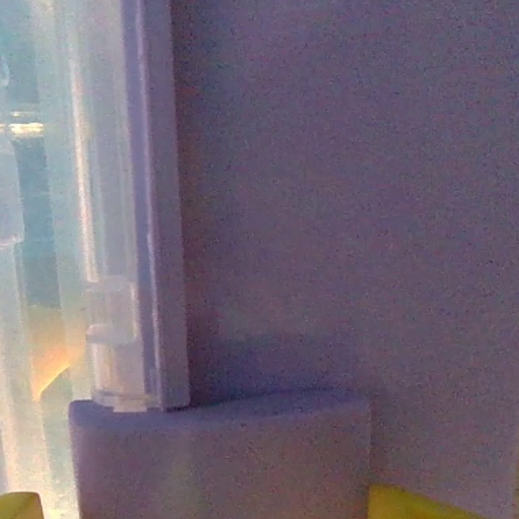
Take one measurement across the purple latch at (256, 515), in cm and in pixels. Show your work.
True span ~ 4.5 cm
Opposite edges: (81, 515), (364, 515)
Apparent span = 364 - 81 = 283 px
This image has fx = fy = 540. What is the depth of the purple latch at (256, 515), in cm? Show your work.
Distance from the camera = focal length * true span / apparent span = 540 * 4.5 / 283 = 8.6 cm
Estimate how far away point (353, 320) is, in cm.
8.6
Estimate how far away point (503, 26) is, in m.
0.08
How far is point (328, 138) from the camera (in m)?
0.08
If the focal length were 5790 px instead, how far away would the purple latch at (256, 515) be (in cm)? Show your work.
Distance from the camera = focal length * true span / apparent span = 5790 * 4.5 / 283 = 92.1 cm
